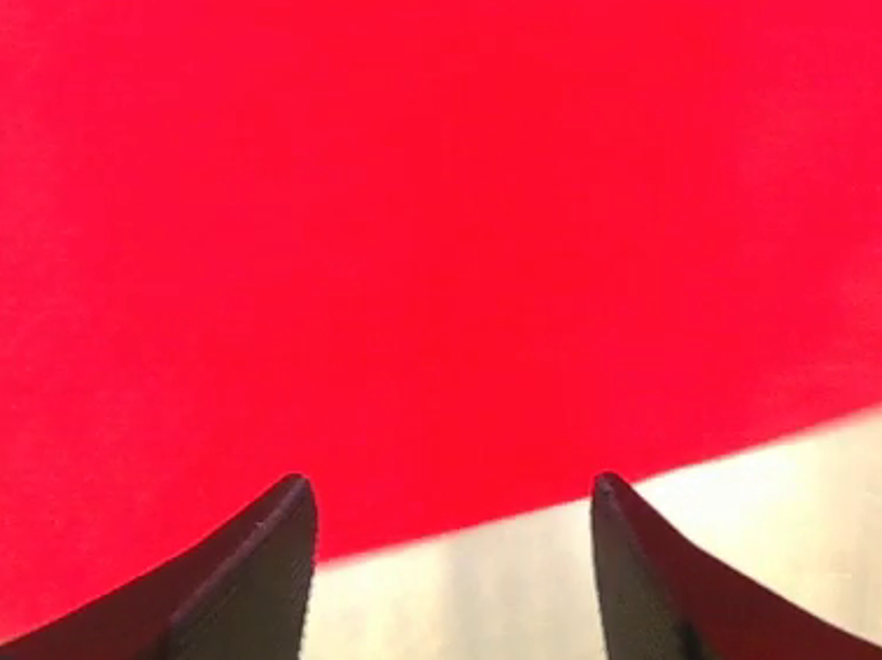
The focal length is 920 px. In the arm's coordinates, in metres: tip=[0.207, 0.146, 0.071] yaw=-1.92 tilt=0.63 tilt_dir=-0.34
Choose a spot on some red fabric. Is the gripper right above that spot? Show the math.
Red fabric: at (456, 162)
Where the gripper would land: (459, 402)
Offset right in the image ≈ 0.000 m
Offset up in the image ≈ 0.052 m
Image right, in the arm's axes = (cos(yaw), sin(yaw)) = (cos(-1.92), sin(-1.92)) = (-0.342, -0.940)
Image up, in the arm's axes = (-sin(yaw), cos(yaw)) = (0.940, -0.342)
Move = offset right * image right + offset up * image up = 0.000 * (-0.342, -0.940) + 0.052 * (0.940, -0.342) = (0.049, -0.018) m
Target = tip + move = (0.207, 0.146) + (0.049, -0.018) = (0.256, 0.128) m
Length of the move = sqrt(0.049^2 + (-0.018)^2) = 0.052 m
Lined up (within 0.02 m)? 0.052 >= 0.02, so no
